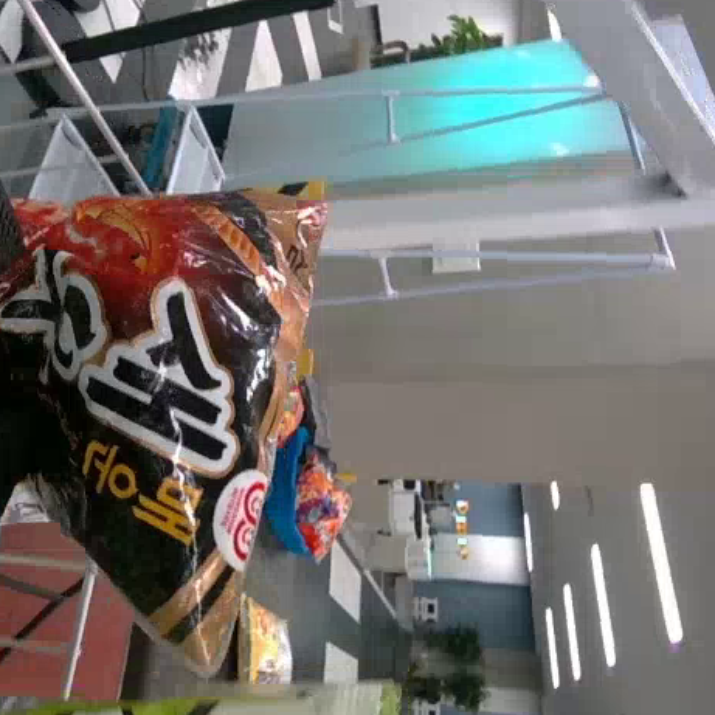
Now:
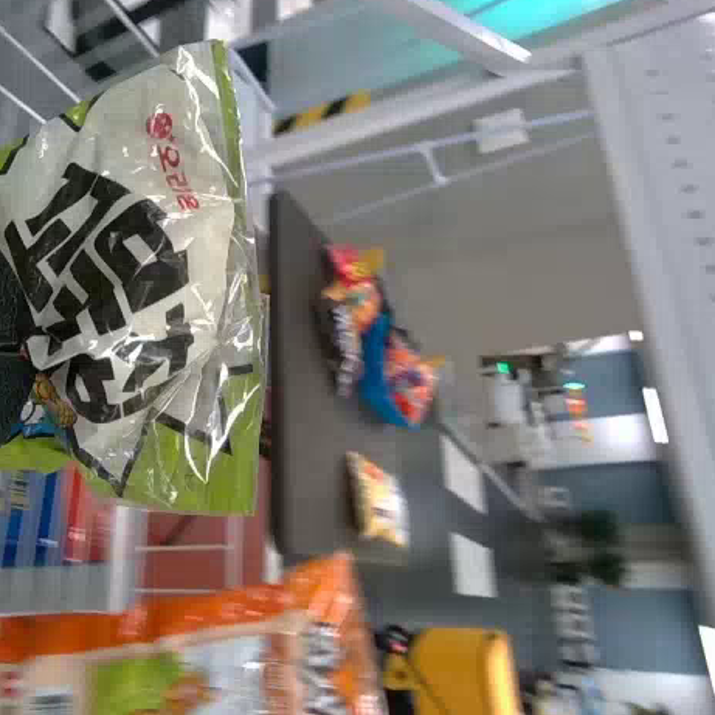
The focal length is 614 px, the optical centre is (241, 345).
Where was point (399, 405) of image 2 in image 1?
[306, 536]
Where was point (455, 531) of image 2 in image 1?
[330, 641]
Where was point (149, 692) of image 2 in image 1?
out of view
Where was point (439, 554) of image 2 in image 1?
[313, 670]
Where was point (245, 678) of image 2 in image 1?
out of view
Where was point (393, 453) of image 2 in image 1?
[287, 589]
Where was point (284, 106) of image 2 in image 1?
[237, 177]
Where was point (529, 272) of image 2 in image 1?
[463, 407]
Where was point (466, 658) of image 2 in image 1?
out of view
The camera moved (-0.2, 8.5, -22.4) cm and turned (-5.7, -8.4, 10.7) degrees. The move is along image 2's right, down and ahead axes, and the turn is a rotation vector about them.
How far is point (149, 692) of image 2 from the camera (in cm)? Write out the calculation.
Same point in image 1: out of view, so can't triangulate
Depth ~ 28.8 cm
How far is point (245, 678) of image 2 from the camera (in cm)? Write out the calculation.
Same point in image 1: out of view, so can't triangulate
Depth ~ 29.9 cm
